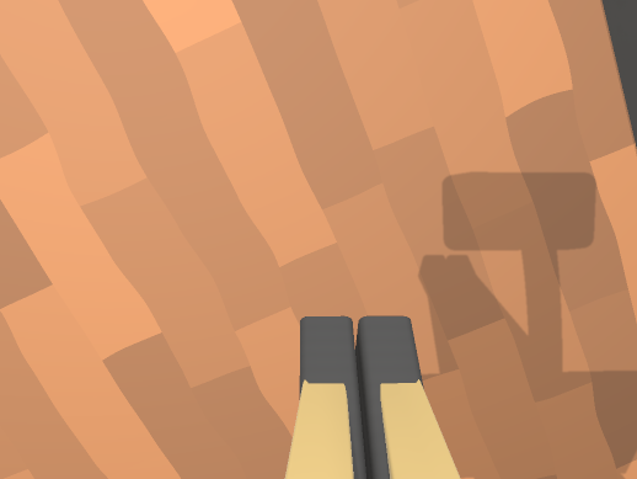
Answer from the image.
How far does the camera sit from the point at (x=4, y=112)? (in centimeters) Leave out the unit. 23.3
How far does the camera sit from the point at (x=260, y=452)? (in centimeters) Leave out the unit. 29.5
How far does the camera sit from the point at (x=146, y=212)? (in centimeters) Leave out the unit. 25.1
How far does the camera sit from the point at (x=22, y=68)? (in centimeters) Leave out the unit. 22.9
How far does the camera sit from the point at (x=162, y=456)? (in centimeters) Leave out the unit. 29.0
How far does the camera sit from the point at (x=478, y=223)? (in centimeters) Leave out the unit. 26.6
